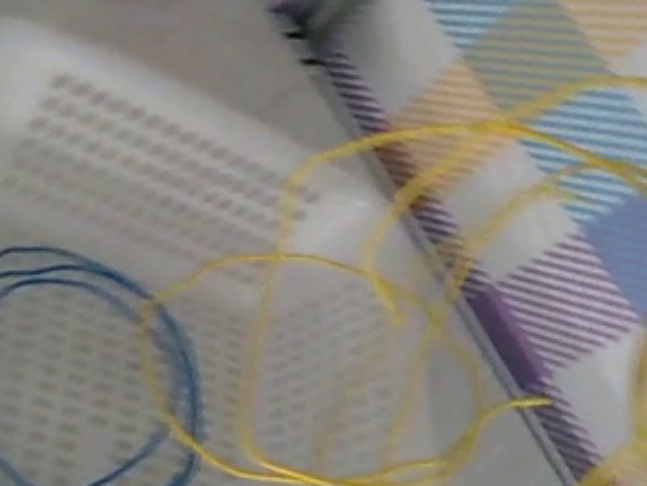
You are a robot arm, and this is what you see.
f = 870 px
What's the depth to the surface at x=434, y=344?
~0.654 metres.
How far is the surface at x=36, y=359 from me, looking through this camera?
~0.427 metres.
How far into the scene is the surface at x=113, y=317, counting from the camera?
~0.471 metres.
